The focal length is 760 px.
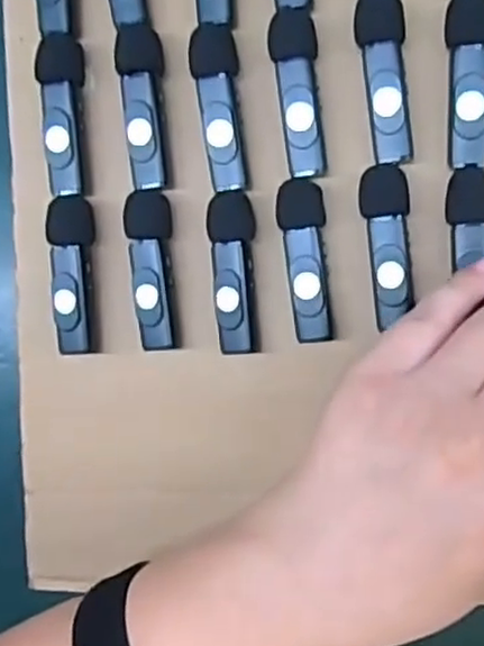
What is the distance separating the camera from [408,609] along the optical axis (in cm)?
22.8

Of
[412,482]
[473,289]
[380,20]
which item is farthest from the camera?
[380,20]

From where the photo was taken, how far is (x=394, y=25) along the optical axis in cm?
29.2

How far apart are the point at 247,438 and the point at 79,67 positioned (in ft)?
0.55

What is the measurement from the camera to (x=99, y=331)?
0.33 meters

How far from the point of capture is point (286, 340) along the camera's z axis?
31.6 centimetres

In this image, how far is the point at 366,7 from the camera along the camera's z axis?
11.59 inches

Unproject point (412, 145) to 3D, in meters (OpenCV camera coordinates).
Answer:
(0.067, -0.070, 0.295)

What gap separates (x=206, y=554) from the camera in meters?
0.26

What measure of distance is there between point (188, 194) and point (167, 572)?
151 mm

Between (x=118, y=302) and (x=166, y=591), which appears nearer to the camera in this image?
(x=166, y=591)

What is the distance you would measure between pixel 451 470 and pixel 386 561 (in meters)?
0.03

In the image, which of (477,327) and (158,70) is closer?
(477,327)

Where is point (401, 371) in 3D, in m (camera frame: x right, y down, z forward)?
(0.050, 0.015, 0.234)

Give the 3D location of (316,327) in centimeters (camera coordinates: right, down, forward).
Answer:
(3.0, 0.2, 30.2)

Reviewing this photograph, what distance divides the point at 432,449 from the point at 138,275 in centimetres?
14.7

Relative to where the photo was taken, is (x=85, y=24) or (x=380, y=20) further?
(x=85, y=24)

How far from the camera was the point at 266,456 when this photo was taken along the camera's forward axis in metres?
0.31

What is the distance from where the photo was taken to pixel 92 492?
33.4cm

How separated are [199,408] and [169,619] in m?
0.09

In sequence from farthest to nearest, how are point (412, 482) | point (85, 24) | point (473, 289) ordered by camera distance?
point (85, 24) > point (473, 289) > point (412, 482)

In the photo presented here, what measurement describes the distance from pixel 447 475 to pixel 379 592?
0.04 m

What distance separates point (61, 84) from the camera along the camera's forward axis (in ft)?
1.05
